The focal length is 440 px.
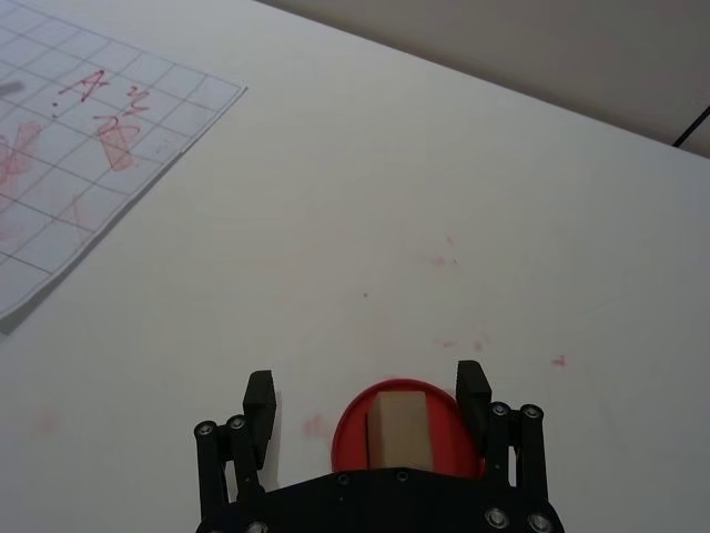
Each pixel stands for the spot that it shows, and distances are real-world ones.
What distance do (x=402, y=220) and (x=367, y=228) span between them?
22 mm

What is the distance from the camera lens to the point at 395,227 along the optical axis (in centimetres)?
25.8

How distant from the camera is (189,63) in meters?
0.302

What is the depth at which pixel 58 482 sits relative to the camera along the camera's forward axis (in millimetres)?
170

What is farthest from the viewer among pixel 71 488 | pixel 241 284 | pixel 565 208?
pixel 565 208

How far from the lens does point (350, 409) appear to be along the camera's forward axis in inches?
7.46

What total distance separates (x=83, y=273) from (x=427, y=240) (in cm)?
18.4

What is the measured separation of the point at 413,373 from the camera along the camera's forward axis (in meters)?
0.213

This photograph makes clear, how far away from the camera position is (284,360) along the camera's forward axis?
8.18 inches

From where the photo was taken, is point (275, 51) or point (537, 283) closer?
point (537, 283)

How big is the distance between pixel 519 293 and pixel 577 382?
5.5 cm

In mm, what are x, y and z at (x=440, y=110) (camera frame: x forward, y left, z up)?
(309, -59, 111)

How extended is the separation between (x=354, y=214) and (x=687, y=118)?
0.923 feet

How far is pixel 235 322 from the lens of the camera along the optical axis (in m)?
0.214

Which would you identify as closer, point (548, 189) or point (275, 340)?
point (275, 340)

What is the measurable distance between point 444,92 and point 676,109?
18.1 cm

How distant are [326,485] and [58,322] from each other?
0.543 ft

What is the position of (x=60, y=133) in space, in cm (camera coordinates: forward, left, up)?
(25.9, 17.8, 8.0)

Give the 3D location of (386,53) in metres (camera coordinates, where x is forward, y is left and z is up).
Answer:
(0.333, -0.023, 0.163)

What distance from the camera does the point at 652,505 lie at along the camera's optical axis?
197 mm

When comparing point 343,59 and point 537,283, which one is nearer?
point 537,283

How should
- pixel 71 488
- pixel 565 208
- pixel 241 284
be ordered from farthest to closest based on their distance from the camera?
pixel 565 208 > pixel 241 284 > pixel 71 488

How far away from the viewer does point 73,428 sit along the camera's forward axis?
18.1 cm
